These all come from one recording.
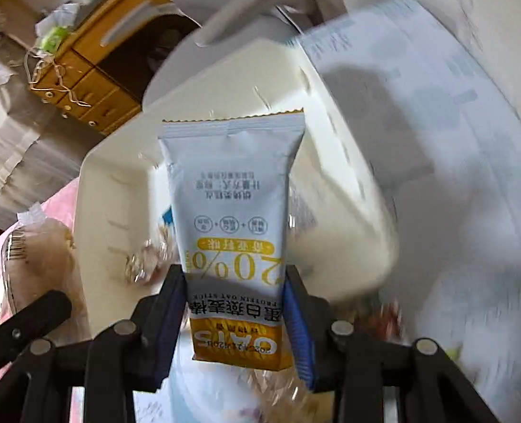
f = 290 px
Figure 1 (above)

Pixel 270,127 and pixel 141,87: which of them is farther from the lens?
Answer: pixel 141,87
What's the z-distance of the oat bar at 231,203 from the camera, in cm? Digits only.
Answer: 10.3
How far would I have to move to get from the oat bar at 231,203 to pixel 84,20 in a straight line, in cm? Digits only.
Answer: 126.8
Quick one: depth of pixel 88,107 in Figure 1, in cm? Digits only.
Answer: 118.4
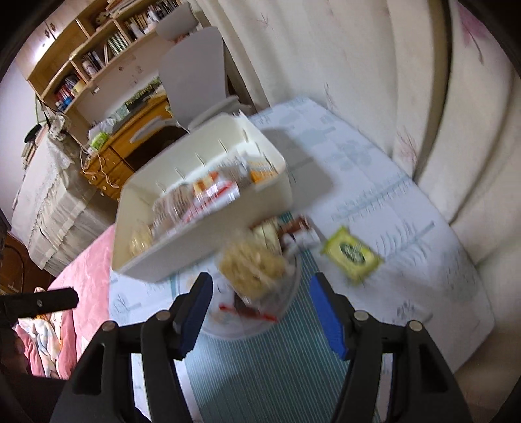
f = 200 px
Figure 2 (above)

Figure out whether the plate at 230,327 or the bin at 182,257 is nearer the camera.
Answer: plate
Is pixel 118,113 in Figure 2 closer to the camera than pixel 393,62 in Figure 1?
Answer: no
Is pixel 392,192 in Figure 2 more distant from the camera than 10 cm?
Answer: yes
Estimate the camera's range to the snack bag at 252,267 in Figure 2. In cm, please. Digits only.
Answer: 21.9
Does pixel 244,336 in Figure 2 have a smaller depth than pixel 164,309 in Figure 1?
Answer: no
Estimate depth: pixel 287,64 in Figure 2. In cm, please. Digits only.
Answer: 40.0
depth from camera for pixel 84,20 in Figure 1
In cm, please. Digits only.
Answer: 83.3
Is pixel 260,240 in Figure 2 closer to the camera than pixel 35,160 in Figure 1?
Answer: yes
